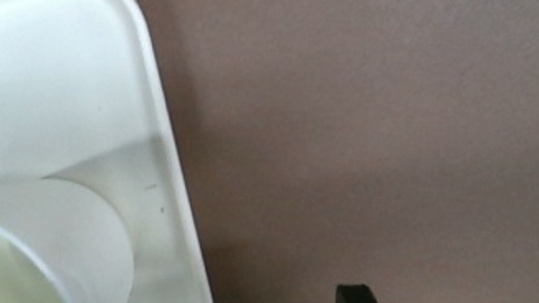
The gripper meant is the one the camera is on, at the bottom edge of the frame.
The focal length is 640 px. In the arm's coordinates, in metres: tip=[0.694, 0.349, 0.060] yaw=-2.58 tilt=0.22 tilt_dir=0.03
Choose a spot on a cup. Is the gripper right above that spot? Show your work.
Cup: pixel (37, 259)
Going straight down, the gripper lands at: (186, 238)
Error right in the image ≈ -0.024 m
Error up in the image ≈ 0.013 m, ignoring height (the point only appears below the landing spot because of the viewpoint)
Image right, in the arm's axes = (cos(yaw), sin(yaw)) = (cos(-2.58), sin(-2.58)) = (-0.846, -0.533)
Image up, in the arm's axes = (-sin(yaw), cos(yaw)) = (0.533, -0.846)
Move = error right × image right + error up × image up = -0.024 × (-0.846, -0.533) + 0.013 × (0.533, -0.846) = (0.027, 0.002) m
New position = tip + move = (0.694, 0.349) + (0.027, 0.002) = (0.721, 0.351) m
Length of the move = √(0.027² + 0.002²) = 0.027 m
Lined up (within 0.02 m)? 0.027 ≥ 0.02, so no
